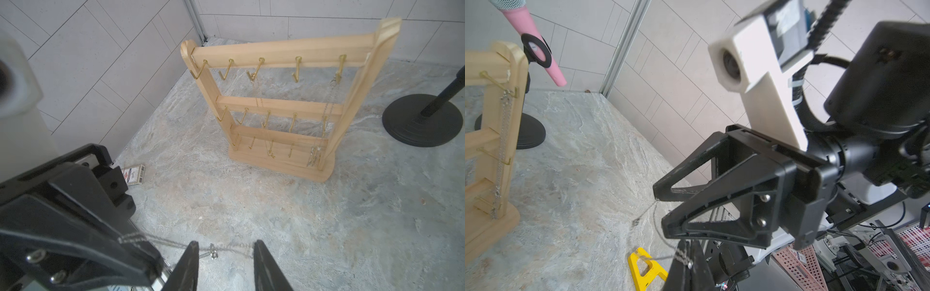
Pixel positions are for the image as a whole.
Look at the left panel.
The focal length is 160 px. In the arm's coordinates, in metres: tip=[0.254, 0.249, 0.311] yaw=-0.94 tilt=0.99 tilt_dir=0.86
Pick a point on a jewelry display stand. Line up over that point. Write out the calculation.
Jewelry display stand: at (276, 105)
Where the gripper would land: (272, 248)
Gap right in the image ≈ 0.047 m
Gap up in the image ≈ 0.187 m
Image right, in the arm's axes = (cos(yaw), sin(yaw)) = (cos(-0.94), sin(-0.94)) = (0.590, -0.808)
Image up, in the arm's axes = (-sin(yaw), cos(yaw)) = (0.808, 0.590)
Move = gap right × image right + gap up × image up = 0.047 × (0.590, -0.808) + 0.187 × (0.808, 0.590) = (0.179, 0.072) m
Target = tip + move = (0.254, 0.249) + (0.179, 0.072) = (0.433, 0.321) m
Length of the move = √(0.179² + 0.072²) = 0.193 m
Lined up already (within 0.02 m)? 0.193 ≥ 0.02, so no
